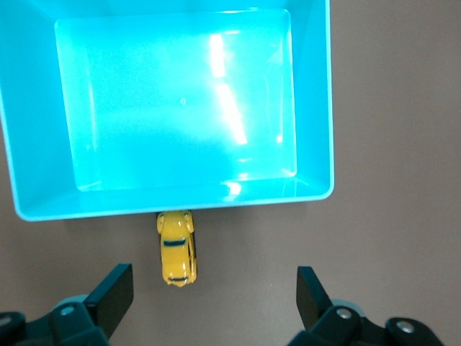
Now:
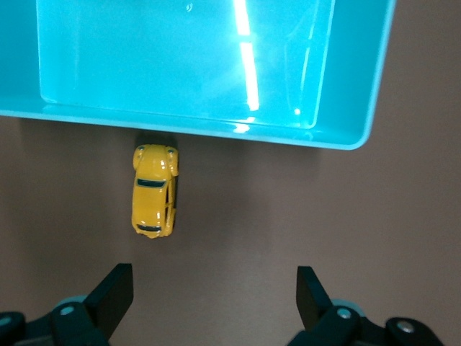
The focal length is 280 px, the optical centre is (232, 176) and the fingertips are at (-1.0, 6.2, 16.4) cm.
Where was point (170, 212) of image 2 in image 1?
[193, 262]
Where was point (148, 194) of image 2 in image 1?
[173, 252]
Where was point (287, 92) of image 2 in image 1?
[271, 151]
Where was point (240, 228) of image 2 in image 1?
[251, 265]
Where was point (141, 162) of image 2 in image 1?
[164, 227]
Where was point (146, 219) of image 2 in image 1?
[174, 272]
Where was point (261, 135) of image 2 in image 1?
[253, 198]
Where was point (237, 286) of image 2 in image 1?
[257, 314]
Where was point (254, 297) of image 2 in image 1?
[273, 321]
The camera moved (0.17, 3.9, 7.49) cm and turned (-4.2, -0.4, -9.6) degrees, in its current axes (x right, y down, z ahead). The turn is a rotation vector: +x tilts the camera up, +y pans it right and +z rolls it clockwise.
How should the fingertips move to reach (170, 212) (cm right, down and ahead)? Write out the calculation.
Same point in image 1: (193, 262)
Lens distortion: small
With the camera's turn undone = (193, 262) rotated by (4.2, 0.4, 9.6) degrees = (184, 233)
Parallax in y = 233 - 212 = 21 px
Pixels from centre = 233 - 176 = 57 px
Depth = (focal length * move down - pixels from centre * move ahead) / parallax = (280 * 3.9 - 57 * 7.49) / 21 = (1092 - 426.93) / 21 = 665.07 / 21 = 31.7 cm
Right of the camera = (x - centre x) * depth / focal length = (170 - 232) * 31.7 / 280 = -7.0 cm
Down from the camera = (y - centre y) * depth / focal length = (212 - 176) * 31.7 / 280 = 4.1 cm
Offset = (right, down, depth) - fingertips = (-7.0, 4.1, 31.7) - (-1.0, 6.2, 16.4) = (-6.0, -2.1, 15.3) cm
Between the fingers? no
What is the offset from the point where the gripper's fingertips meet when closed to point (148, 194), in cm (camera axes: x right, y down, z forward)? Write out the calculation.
Same point in image 1: (173, 252)
Lens distortion: small
With the camera's turn undone = (173, 252) rotated by (4.2, 0.4, 9.6) degrees = (166, 220)
Parallax in y = 220 - 194 = 26 px
Pixels from centre = 220 - 176 = 44 px
Depth = (focal length * move down - pixels from centre * move ahead) / parallax = (280 * 3.9 - 44 * 7.49) / 26 = (1092 - 329.56) / 26 = 762.44 / 26 = 29.3 cm
Right of the camera = (x - centre x) * depth / focal length = (148 - 232) * 29.3 / 280 = -8.8 cm
Down from the camera = (y - centre y) * depth / focal length = (194 - 176) * 29.3 / 280 = 1.9 cm
Offset = (right, down, depth) - fingertips = (-8.8, 1.9, 29.3) - (-1.0, 6.2, 16.4) = (-7.8, -4.3, 12.9) cm
Between the fingers? no
